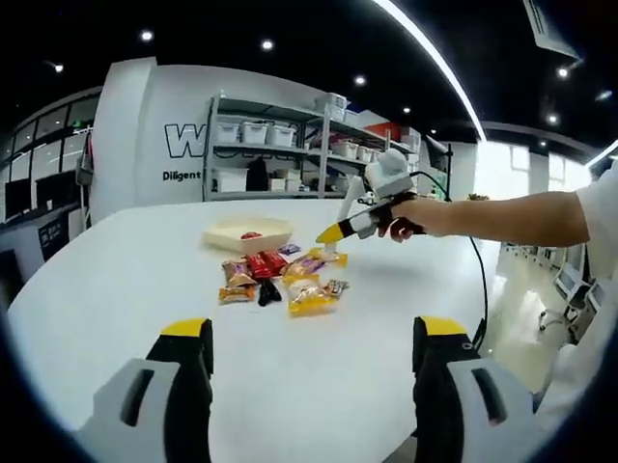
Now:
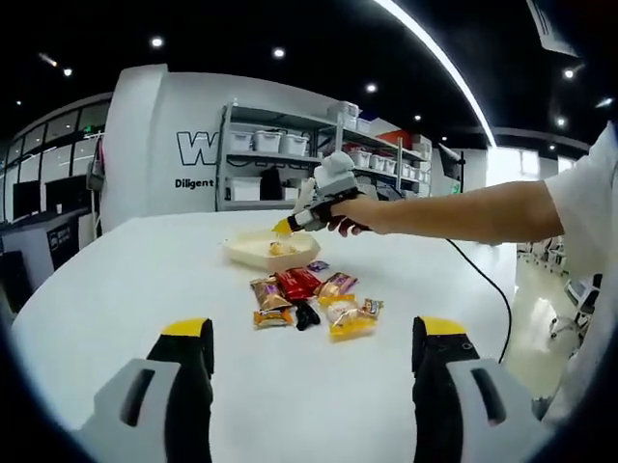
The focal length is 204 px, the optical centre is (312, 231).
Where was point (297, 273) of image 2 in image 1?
[267, 255]
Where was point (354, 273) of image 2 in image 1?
[325, 257]
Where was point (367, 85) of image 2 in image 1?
[356, 77]
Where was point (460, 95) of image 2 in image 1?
[451, 91]
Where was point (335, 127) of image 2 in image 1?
[322, 119]
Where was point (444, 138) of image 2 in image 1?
[433, 131]
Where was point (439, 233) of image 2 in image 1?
moved
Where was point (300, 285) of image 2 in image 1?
[267, 266]
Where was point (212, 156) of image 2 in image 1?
[200, 148]
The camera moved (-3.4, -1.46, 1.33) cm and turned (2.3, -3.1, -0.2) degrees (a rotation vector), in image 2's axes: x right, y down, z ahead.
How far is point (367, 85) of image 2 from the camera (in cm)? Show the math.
Match in image 1: (356, 77)
Lens distortion: too large to triangulate
Depth ≈ 281.0 cm
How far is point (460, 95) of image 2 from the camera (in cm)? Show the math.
Match in image 1: (451, 91)
Lens distortion: too large to triangulate
Depth ≈ 229.7 cm
